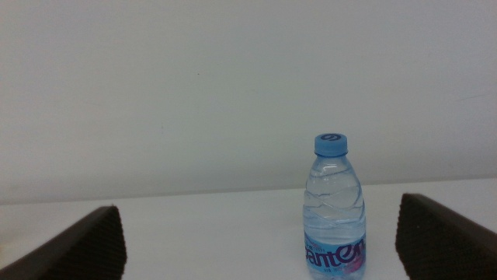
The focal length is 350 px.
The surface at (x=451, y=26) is 9 inches above the table.
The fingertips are 9 inches off the table.
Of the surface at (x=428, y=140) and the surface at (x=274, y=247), the surface at (x=428, y=140) is higher.
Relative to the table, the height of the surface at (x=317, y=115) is 4 inches.
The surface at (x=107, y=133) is 4 inches above the table.
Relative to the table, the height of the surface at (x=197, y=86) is 7 inches.
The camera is 11 inches above the table.
